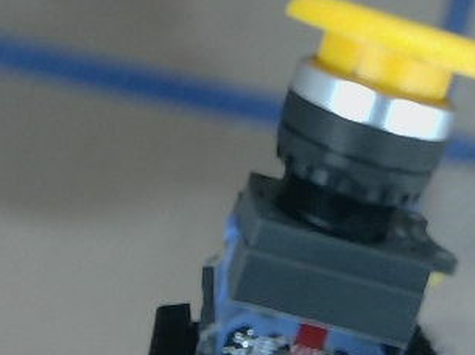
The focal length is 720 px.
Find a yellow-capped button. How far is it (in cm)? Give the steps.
Position in the image: (399, 55)
Endpoints: (381, 87), (403, 17)
Span in pixels = √((403 − 381)² + (87 − 17)²) = 73 px
Actual span ≈ 1.2 cm
Distance = focal length × actual span ÷ span in pixels = 720 × 1.2 ÷ 73 = 11.8 cm
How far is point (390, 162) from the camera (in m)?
0.122
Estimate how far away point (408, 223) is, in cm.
13.5
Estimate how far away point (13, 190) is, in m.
0.242
